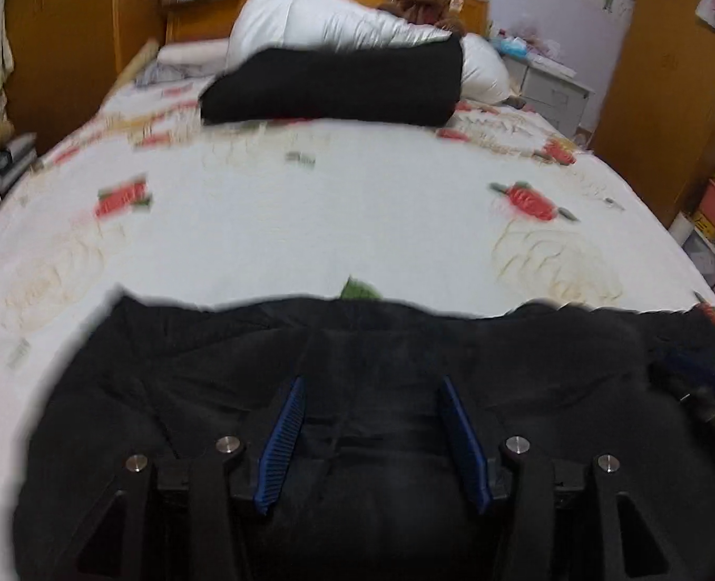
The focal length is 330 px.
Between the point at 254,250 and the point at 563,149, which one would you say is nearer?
the point at 254,250

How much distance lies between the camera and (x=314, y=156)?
0.42 metres

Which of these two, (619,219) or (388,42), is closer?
(619,219)

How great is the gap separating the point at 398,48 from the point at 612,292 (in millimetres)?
592

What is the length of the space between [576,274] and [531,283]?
0.255 ft

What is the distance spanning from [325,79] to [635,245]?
0.60 m

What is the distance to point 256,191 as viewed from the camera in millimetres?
347

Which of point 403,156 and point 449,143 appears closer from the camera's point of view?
point 403,156

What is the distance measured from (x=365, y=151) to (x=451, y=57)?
35.0cm

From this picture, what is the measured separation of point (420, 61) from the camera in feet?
1.69

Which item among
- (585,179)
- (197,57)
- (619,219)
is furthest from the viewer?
(197,57)

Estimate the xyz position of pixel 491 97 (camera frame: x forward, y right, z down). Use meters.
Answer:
(0.783, 0.392, -0.579)

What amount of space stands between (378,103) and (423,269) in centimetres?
40.7

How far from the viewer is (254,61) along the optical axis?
526mm

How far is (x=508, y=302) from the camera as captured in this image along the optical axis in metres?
0.26

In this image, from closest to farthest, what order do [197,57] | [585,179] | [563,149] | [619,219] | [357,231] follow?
[357,231] < [619,219] < [585,179] < [563,149] < [197,57]

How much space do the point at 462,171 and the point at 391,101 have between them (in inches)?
8.50

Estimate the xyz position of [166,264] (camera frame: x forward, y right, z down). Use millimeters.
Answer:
(259, -175, -24)

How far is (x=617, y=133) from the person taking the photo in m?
1.30

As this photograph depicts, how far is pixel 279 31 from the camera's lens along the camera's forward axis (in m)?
0.63

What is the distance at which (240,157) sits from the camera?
16.04 inches

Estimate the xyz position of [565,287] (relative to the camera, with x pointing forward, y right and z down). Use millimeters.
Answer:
(286, 214, -4)

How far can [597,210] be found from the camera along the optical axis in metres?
0.43
